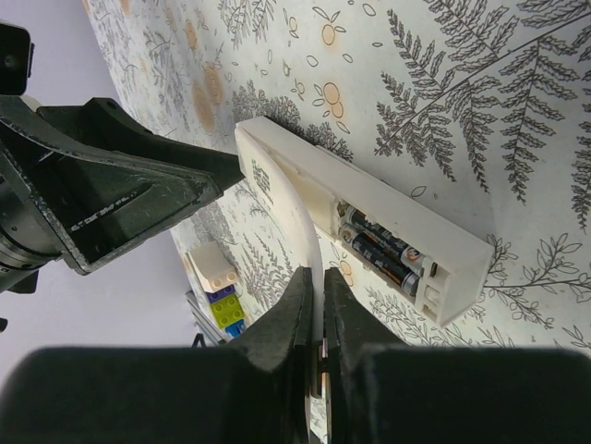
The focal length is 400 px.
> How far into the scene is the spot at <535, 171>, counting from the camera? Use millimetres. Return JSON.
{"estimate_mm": 110}
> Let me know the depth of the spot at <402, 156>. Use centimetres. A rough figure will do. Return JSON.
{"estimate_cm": 15}
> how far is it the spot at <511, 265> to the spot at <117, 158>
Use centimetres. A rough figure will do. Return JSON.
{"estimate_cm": 19}
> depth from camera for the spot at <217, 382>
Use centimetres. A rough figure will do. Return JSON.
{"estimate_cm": 3}
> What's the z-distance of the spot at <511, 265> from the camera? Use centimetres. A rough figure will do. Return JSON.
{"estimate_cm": 13}
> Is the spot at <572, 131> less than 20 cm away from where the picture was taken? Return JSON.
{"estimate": true}
